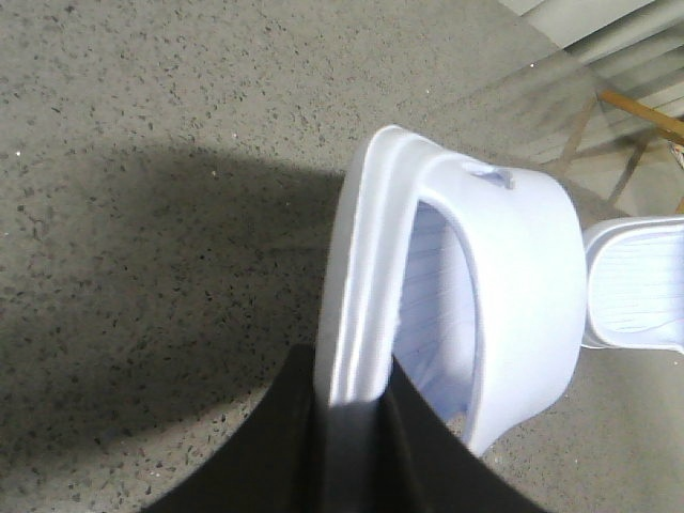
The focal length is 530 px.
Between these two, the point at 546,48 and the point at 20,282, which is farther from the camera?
the point at 546,48

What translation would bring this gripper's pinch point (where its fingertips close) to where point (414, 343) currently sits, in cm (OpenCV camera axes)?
(2.3, 0.1, 4.7)

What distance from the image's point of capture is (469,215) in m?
0.143

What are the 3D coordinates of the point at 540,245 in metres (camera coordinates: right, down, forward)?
(0.060, 0.003, 0.160)

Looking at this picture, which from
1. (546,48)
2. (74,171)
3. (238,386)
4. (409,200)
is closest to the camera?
(409,200)

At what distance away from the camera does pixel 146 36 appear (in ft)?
0.760

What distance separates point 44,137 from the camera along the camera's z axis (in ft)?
0.613

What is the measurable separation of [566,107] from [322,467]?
2.444ft

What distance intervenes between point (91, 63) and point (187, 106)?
0.139 ft

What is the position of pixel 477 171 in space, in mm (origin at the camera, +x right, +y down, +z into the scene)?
(41, -20, 162)

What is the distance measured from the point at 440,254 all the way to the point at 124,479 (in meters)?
0.128

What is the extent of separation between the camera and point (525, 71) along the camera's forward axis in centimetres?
63.4

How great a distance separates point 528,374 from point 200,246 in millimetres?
138

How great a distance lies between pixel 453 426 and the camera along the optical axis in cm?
19.2

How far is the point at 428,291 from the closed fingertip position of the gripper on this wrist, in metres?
0.056

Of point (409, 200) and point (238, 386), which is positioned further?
point (238, 386)

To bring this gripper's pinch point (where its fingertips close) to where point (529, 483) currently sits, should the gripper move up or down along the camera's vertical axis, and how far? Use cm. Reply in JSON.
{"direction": "down", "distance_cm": 14.4}

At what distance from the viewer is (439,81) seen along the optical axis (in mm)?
447

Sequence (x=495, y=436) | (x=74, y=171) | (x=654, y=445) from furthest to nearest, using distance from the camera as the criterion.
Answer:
(x=654, y=445) → (x=74, y=171) → (x=495, y=436)

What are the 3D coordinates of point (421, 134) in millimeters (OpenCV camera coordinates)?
(60, -77, 399)

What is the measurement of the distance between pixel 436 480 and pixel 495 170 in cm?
11.5

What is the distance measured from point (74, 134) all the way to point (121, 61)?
0.042m

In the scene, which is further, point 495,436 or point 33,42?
point 33,42

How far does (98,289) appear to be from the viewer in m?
0.187

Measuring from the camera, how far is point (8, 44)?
18.6 cm

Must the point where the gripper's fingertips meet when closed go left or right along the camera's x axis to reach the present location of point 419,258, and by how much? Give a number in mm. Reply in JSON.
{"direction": "right", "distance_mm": 24}

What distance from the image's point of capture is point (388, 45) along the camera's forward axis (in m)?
0.396
